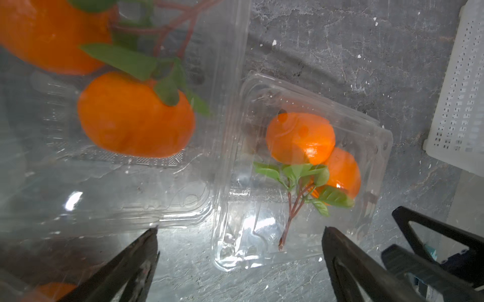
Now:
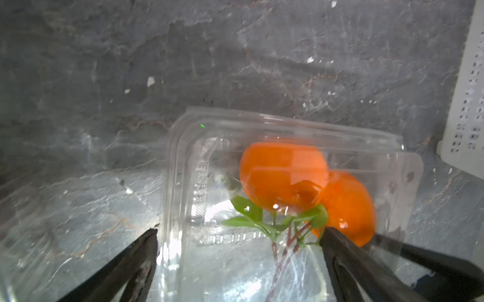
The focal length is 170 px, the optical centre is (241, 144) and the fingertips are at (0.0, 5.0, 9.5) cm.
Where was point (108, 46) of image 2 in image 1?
[258, 13]
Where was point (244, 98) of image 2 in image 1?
[320, 70]
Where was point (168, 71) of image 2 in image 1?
[285, 39]
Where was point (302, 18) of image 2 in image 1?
[358, 27]
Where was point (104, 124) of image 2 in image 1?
[244, 62]
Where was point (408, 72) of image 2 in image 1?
[411, 82]
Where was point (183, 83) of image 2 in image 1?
[291, 49]
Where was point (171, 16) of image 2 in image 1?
[293, 6]
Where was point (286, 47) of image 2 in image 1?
[348, 44]
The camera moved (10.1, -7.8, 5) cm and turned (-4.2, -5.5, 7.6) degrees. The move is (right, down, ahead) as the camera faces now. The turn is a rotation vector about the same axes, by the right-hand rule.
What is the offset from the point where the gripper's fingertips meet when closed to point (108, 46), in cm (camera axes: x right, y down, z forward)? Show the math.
In image 1: (258, 13)
Lens distortion: small
Without the rotation = (258, 13) rotated by (4.2, 5.5, -7.6) degrees = (257, -12)
Disparity in x = 257 - 108 = 149 px
Pixels from centre = 257 - 241 = 16 px
Depth = (focal length * move right - pixels from centre * move ahead) / disparity = (170 * 10.1 - 16 * 5) / 149 = (1717 - 80) / 149 = 1637 / 149 = 11.0 cm
Right of the camera ≈ -8.6 cm
Down from the camera ≈ -6.0 cm
From the fingertips = (right, down, depth) - fingertips = (-8.6, -6.0, 11.0) - (0.0, 5.0, 9.5) = (-8.6, -11.0, 1.5) cm
Between the fingers? no
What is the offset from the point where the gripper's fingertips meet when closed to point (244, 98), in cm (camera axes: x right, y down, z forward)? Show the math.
In image 1: (320, 70)
Lens distortion: small
Without the rotation = (320, 70) rotated by (4.2, 5.5, -7.6) degrees = (332, 38)
Disparity in x = 332 - 244 = 88 px
Pixels from centre = 332 - 241 = 91 px
Depth = (focal length * move right - pixels from centre * move ahead) / disparity = (170 * 10.1 - 91 * 5) / 88 = (1717 - 455) / 88 = 1262 / 88 = 14.3 cm
Right of the camera ≈ 0.3 cm
Down from the camera ≈ -3.7 cm
From the fingertips = (right, down, depth) - fingertips = (0.3, -3.7, 14.3) - (0.0, 5.0, 9.5) = (0.3, -8.7, 4.8) cm
Between the fingers? no
